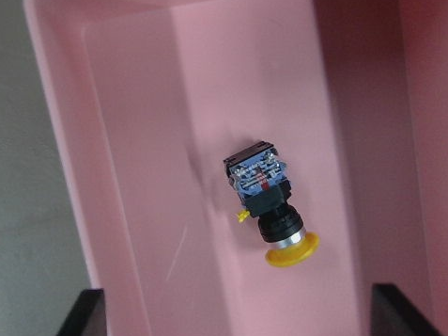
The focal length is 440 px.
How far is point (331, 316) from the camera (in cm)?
32.8
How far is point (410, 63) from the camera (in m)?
0.306
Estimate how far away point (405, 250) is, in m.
0.330
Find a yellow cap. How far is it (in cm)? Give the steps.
Position in the image: (285, 257)
Edges: (269, 263), (319, 240)
Size in the image = √((319 - 269)² + (263 - 240)²) = 55 px
Actual size ≈ 3.6 cm
Depth = focal length × actual size / size in the image = 440 × 3.6 / 55 = 28.8 cm
